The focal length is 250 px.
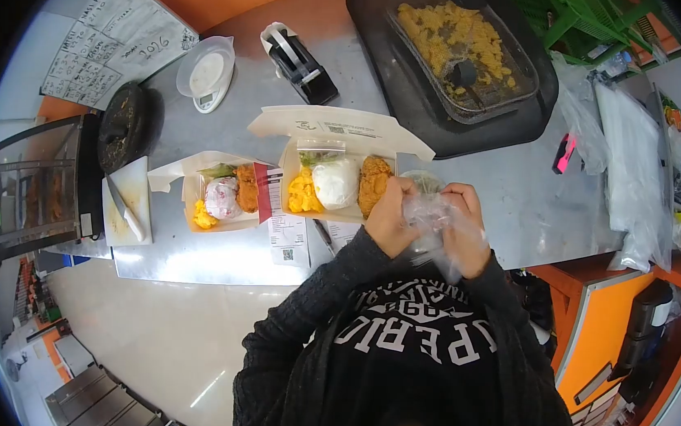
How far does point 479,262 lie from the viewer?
270 mm

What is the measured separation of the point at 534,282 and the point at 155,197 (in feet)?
4.883

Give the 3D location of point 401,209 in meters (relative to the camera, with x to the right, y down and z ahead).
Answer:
(0.069, -0.004, 0.278)

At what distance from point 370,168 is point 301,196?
0.127 m

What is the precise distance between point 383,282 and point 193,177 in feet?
1.385

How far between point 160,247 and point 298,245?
436 mm

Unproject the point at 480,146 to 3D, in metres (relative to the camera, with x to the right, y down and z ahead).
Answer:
(0.254, -0.126, 0.398)

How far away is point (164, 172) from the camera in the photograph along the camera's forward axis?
42.7 centimetres

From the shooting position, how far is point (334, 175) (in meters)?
0.408

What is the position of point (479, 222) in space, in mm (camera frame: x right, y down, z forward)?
(174, 9, 280)

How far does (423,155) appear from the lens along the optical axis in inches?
13.07

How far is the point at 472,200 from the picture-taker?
0.277 metres

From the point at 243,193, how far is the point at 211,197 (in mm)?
74

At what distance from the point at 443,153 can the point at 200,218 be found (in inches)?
19.18

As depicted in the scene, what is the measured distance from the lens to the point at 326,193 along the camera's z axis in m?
0.417

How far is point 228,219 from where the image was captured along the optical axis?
0.484 metres

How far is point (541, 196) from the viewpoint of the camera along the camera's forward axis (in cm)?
37.4

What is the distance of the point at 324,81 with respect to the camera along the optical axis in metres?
0.388
